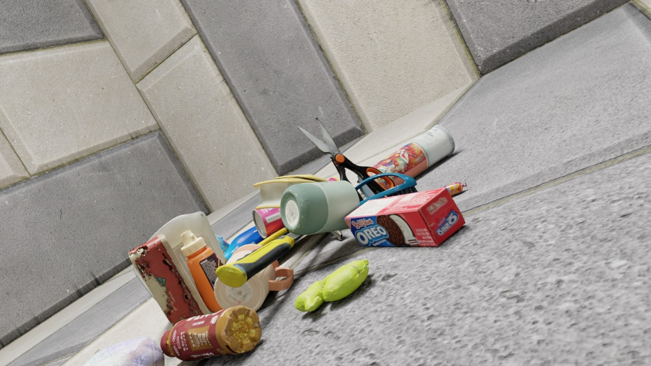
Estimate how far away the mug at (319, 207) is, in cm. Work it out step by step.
Edge pixels: (279, 210), (359, 205)
Physical size ≈ 13.0 cm
Size in the image = √((359 − 279)² + (210 − 205)²) = 80 px
Focal length ≈ 520 px
Distance = focal length × physical size ÷ size in the image = 520 × 13.0 ÷ 80 = 84.5 cm
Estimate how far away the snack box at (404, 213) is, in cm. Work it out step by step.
Edge pixels: (351, 231), (461, 213)
Physical size ≈ 15.6 cm
Size in the image = √((461 − 351)² + (231 − 213)²) = 111 px
Distance = focal length × physical size ÷ size in the image = 520 × 15.6 ÷ 111 = 73.1 cm
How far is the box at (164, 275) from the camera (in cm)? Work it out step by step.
Edge pixels: (143, 243), (191, 317)
Physical size ≈ 13.9 cm
Size in the image = √((191 − 143)² + (317 − 243)²) = 88 px
Distance = focal length × physical size ÷ size in the image = 520 × 13.9 ÷ 88 = 82.1 cm
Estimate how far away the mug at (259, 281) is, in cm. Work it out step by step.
Edge pixels: (260, 246), (217, 303)
Physical size ≈ 11.2 cm
Size in the image = √((260 − 217)² + (303 − 246)²) = 71 px
Distance = focal length × physical size ÷ size in the image = 520 × 11.2 ÷ 71 = 82.0 cm
